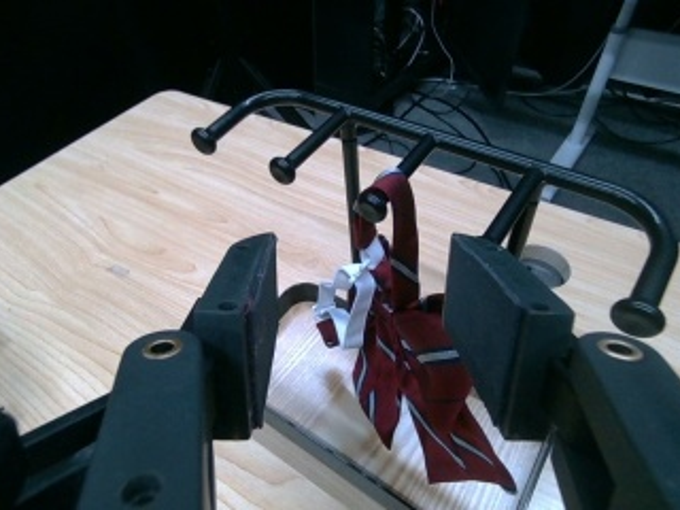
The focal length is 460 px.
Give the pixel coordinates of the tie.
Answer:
(406, 351)

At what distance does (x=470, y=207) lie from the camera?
44.7 cm

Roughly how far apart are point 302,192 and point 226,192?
81mm

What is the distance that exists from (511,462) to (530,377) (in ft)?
0.77

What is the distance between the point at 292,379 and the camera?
0.32 m

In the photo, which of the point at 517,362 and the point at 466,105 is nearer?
the point at 517,362

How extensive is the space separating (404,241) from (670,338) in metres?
0.27

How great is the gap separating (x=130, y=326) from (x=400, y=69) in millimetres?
1626

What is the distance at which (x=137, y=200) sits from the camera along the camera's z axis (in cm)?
48.1

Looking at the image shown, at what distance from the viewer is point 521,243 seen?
0.21 meters

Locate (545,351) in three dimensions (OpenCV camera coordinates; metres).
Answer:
(0.033, 0.016, 0.076)

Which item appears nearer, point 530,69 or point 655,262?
point 655,262

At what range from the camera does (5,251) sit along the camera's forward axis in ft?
1.43

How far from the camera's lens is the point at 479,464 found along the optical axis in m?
0.20

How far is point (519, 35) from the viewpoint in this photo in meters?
1.44

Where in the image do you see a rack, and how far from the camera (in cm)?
(468, 149), 19.1 cm

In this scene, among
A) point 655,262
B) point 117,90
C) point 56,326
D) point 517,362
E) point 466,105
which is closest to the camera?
point 517,362

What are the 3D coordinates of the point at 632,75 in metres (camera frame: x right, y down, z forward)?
(0.853, -0.525, 1.370)

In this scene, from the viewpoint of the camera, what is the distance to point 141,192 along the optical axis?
0.49 meters
